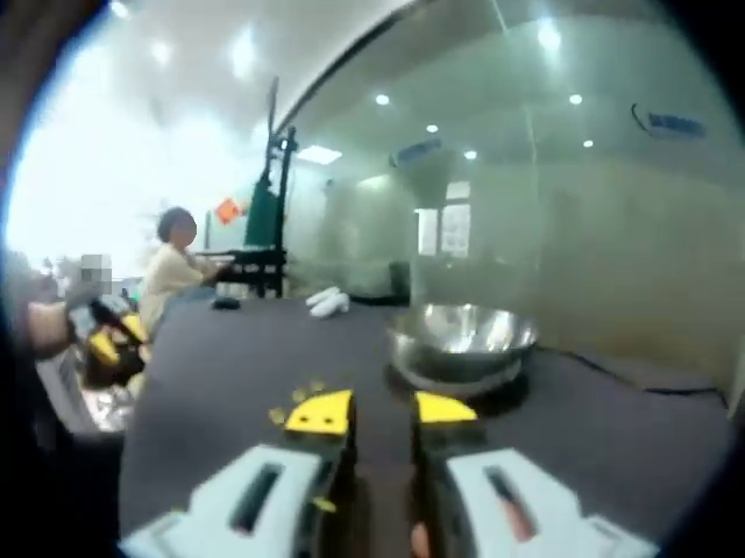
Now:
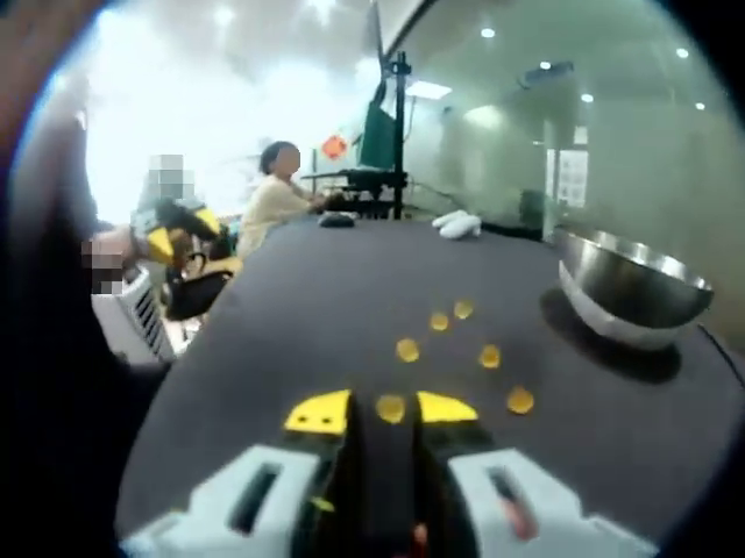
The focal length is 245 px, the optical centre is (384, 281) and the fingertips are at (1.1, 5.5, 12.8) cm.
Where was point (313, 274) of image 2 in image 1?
[206, 359]
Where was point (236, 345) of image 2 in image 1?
[162, 416]
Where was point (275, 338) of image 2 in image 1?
[187, 410]
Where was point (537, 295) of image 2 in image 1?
[381, 365]
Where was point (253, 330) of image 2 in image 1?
[171, 405]
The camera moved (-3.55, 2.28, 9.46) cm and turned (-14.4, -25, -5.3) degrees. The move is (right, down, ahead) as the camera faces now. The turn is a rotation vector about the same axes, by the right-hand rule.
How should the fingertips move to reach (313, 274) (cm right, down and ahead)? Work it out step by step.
Match in image 1: (206, 359)
Lens distortion: too large to triangulate
Estimated depth: about 30.6 cm
Right of the camera: about -9.1 cm
Down from the camera: about -0.9 cm
From the fingertips = (right, down, depth) - fingertips = (-9.1, -0.9, 30.6) - (1.1, 5.5, 12.8) = (-10.2, -6.4, 17.8) cm
Would closing now pinch that exact spot? no
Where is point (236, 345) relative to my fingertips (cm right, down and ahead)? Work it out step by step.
Match in image 1: (162, 416)
Lens distortion: too large to triangulate
Estimated depth: about 16.2 cm
Right of the camera: about -11.6 cm
Down from the camera: about 5.0 cm
From the fingertips = (right, down, depth) - fingertips = (-11.6, 5.0, 16.2) - (1.1, 5.5, 12.8) = (-12.7, -0.5, 3.4) cm
Would closing now pinch that exact spot? no
